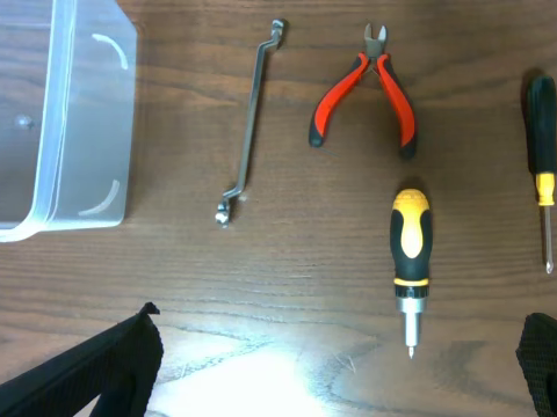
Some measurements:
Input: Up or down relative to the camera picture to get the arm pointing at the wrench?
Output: Up, in the camera frame.
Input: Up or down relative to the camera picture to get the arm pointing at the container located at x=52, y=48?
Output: Up, in the camera frame.
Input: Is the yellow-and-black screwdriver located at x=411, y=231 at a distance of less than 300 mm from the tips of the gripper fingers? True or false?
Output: true
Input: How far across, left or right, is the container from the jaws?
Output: 150 mm to the left, approximately.
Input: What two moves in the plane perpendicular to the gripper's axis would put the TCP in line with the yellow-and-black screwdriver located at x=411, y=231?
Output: Move 50 mm to the right and 50 mm down.
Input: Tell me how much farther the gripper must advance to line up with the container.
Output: 139 mm more.
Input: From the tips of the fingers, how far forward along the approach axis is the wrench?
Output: Approximately 255 mm.
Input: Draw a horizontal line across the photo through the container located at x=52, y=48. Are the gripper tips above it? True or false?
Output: False.
